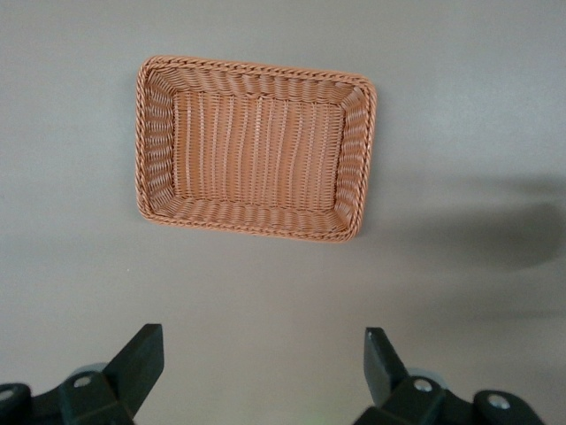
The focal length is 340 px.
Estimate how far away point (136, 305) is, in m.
0.62
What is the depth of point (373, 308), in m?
0.61
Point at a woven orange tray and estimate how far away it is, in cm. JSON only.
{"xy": [250, 148], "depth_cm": 55.8}
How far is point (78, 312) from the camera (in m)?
0.63
